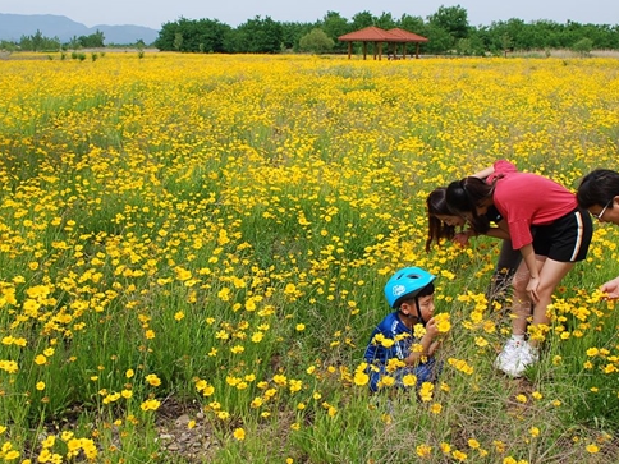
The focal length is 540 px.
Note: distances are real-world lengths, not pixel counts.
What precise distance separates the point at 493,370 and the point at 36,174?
17.4ft

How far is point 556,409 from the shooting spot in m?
2.45

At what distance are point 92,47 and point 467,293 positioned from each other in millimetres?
67572

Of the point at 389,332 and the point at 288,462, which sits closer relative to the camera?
the point at 288,462

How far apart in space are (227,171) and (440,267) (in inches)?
116

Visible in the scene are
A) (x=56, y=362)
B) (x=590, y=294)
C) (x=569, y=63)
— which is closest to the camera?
(x=56, y=362)

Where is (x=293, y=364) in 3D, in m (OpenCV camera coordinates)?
(-0.09, 0.77, 3.13)

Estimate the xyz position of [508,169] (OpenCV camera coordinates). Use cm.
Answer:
(133, -42, 365)

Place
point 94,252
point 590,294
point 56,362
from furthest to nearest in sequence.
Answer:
point 94,252 > point 590,294 > point 56,362

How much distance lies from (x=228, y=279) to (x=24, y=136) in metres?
5.72

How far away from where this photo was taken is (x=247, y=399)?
269cm

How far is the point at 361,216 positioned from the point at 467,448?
271 centimetres

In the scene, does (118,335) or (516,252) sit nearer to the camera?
(118,335)

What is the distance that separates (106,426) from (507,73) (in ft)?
64.7

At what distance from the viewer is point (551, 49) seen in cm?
5114

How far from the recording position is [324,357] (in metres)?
3.24

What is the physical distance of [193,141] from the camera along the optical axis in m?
7.67

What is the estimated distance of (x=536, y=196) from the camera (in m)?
3.29

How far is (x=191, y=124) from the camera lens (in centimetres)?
857

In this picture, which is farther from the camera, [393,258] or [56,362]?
[393,258]

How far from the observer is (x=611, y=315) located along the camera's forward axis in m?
3.17

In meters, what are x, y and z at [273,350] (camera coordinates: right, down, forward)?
(-0.22, 0.71, 3.24)

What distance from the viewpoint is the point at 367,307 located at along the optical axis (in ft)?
11.8
